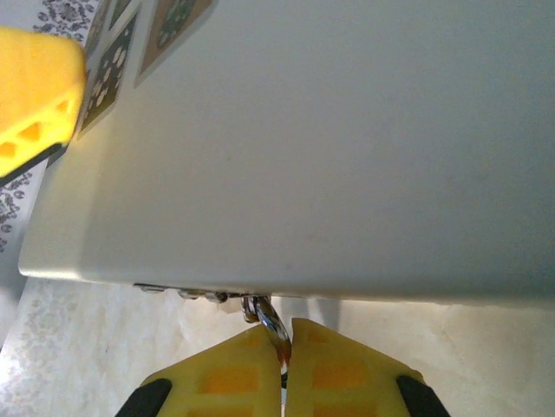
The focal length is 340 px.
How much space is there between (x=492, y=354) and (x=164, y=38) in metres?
0.11

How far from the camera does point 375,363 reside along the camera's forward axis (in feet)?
0.22

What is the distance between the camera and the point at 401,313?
108 millimetres

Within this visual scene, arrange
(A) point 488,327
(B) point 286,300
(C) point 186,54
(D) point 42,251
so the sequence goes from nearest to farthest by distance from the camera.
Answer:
(C) point 186,54, (A) point 488,327, (D) point 42,251, (B) point 286,300

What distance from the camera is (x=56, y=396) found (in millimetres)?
301

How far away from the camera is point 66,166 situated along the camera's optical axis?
0.397 feet

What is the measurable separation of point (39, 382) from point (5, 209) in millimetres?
353

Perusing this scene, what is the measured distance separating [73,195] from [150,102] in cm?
4.8

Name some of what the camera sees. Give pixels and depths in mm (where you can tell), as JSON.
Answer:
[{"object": "cream box", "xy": [329, 147]}, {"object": "pale marbled table", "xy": [105, 365], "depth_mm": 248}, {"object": "metal latch hardware", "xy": [186, 293]}]

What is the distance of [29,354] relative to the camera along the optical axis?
40.5 centimetres

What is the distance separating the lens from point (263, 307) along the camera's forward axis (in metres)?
0.08

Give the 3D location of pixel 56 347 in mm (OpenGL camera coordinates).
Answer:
(-223, -136, -340)

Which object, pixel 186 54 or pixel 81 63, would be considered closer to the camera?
pixel 186 54

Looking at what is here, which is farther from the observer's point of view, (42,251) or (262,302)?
(42,251)

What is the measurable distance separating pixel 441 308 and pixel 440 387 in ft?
0.07

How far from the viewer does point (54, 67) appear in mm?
108

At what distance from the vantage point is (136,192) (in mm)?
72

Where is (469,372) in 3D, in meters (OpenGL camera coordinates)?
(0.051, -0.043, -0.091)
